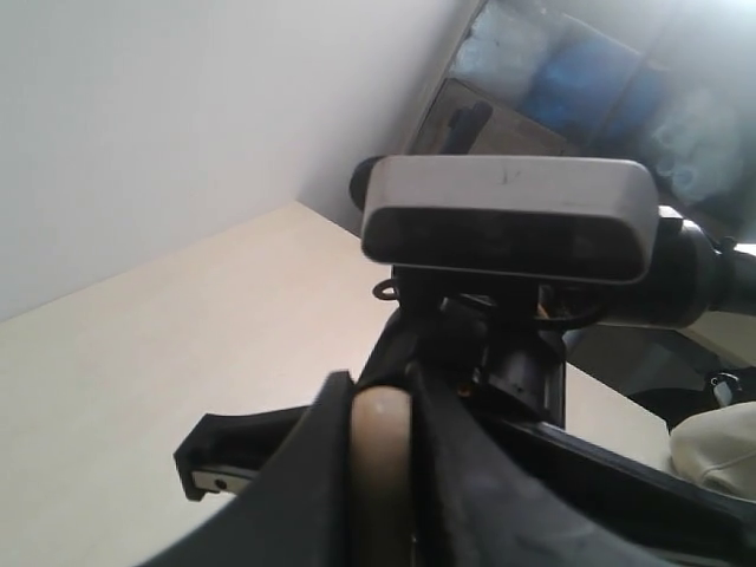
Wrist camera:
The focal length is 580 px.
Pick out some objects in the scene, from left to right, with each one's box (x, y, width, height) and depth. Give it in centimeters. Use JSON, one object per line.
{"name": "clear plastic bag", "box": [450, 0, 109, 105], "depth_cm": 221.8}
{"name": "blue plastic bag", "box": [520, 38, 144, 104], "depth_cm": 216.2}
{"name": "clear plastic bag", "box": [643, 89, 101, 117], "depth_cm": 205.9}
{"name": "beige fabric bag", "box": [671, 402, 85, 98], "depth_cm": 75.5}

